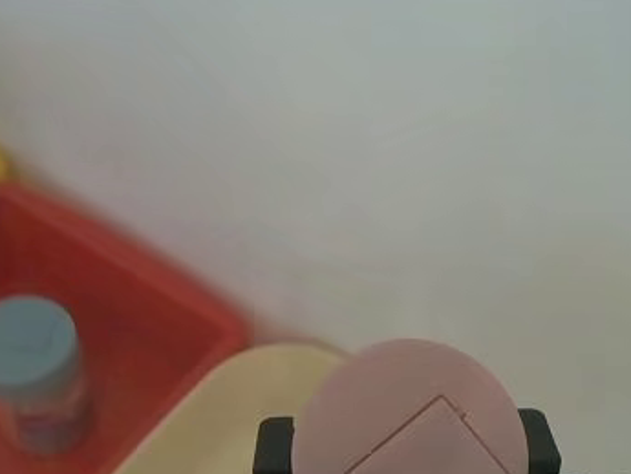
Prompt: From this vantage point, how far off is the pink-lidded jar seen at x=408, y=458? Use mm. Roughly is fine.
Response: 149 millimetres

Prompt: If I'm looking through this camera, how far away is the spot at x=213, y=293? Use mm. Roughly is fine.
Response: 411 millimetres

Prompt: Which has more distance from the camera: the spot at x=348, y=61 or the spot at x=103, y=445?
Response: the spot at x=103, y=445

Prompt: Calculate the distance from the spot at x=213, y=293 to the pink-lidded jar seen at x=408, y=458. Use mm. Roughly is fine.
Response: 274 millimetres

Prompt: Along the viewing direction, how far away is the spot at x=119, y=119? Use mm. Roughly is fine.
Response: 376 millimetres

